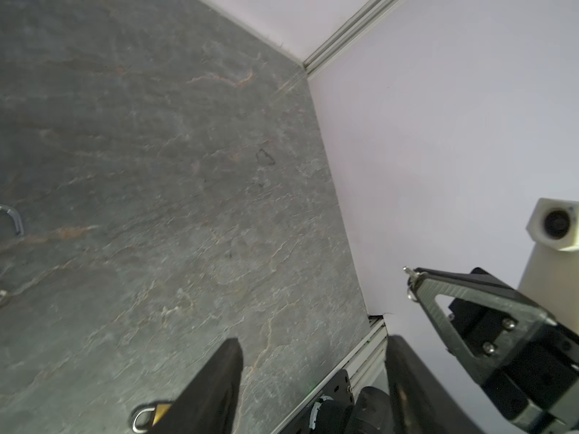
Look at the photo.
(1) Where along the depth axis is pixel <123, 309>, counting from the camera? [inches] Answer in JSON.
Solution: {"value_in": 11.1}
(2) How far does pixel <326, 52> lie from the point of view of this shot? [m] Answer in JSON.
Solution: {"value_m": 0.694}
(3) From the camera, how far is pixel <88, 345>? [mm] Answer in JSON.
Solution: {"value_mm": 255}
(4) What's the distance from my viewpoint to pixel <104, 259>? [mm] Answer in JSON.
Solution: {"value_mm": 280}
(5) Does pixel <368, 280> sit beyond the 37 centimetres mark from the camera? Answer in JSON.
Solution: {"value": true}
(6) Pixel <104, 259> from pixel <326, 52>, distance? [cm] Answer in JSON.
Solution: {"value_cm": 71.0}
